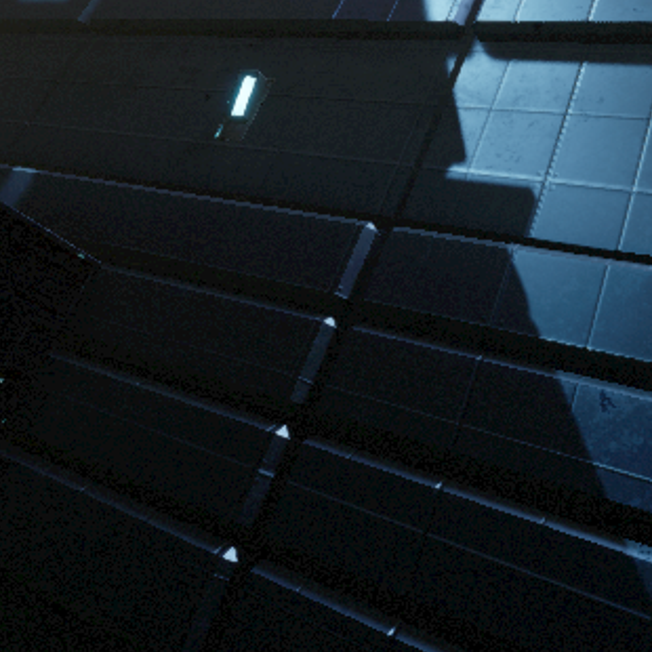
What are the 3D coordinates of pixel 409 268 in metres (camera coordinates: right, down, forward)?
(0.72, -0.50, 5.61)

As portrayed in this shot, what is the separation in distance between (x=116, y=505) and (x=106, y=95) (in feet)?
18.0

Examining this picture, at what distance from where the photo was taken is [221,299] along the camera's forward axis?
644cm

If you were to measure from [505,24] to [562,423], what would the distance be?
4.04 metres

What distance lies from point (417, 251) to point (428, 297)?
46cm

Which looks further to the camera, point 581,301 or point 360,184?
point 360,184

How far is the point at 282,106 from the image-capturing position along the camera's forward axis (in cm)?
747

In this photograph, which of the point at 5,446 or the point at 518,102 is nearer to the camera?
the point at 518,102

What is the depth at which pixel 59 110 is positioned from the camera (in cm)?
940

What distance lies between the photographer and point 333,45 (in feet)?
24.6

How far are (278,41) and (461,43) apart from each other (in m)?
2.46

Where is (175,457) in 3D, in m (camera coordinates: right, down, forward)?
(-1.15, 1.01, 5.98)

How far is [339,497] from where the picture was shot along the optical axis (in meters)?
5.15

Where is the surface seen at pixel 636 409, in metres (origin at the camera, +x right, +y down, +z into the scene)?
(2.08, 0.55, 4.35)

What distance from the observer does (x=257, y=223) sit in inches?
260

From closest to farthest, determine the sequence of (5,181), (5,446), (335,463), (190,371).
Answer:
(335,463) < (190,371) < (5,446) < (5,181)

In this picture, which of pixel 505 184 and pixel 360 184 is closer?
pixel 505 184

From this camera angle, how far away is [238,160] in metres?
7.42

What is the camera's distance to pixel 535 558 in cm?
436

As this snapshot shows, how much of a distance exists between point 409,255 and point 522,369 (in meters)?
1.43

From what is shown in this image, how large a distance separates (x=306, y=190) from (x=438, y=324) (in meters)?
2.27

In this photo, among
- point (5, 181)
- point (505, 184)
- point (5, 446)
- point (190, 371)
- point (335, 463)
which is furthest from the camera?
point (5, 181)

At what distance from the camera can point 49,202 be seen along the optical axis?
8.23m
